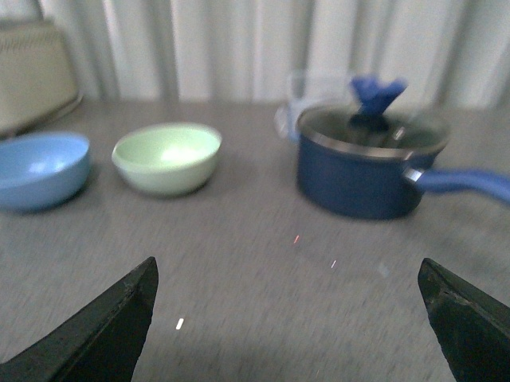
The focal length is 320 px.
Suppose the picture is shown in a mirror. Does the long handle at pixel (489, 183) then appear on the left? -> Yes
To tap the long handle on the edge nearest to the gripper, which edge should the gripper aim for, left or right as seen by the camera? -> Left
